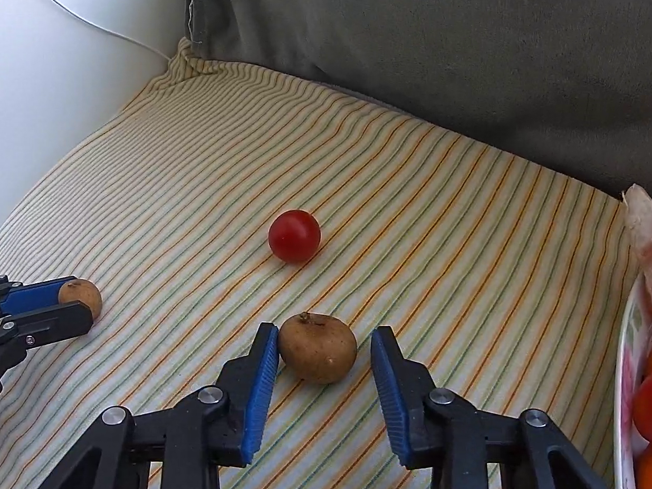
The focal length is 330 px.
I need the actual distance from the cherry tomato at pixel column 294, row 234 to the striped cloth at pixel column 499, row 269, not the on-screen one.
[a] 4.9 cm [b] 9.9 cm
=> b
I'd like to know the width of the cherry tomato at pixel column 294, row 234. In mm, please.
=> 24 mm
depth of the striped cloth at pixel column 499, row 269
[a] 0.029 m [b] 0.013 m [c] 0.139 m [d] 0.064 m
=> c
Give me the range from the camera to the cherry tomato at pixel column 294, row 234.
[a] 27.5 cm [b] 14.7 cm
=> b
